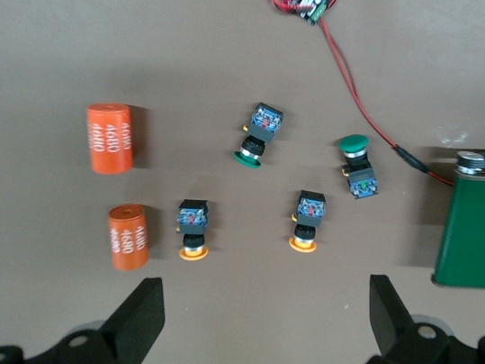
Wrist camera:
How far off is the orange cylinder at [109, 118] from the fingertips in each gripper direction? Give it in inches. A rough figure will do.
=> Shift 8 inches to the left, 3 inches up and 10 inches forward.
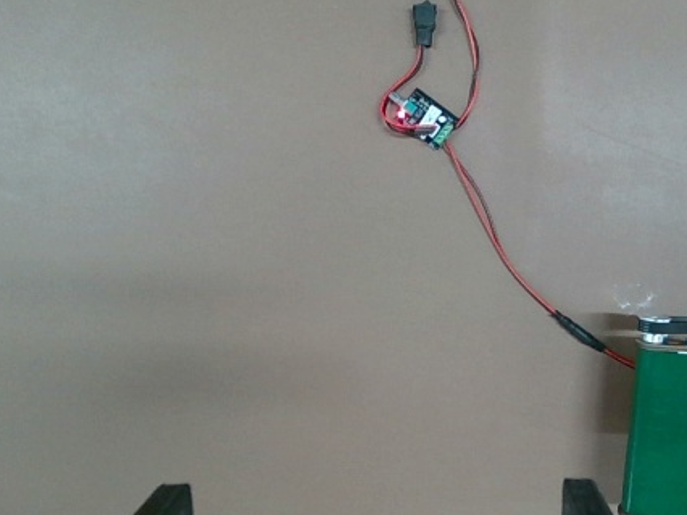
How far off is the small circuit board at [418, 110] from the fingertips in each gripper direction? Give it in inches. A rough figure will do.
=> Shift 0 inches to the right, 6 inches up and 17 inches forward.
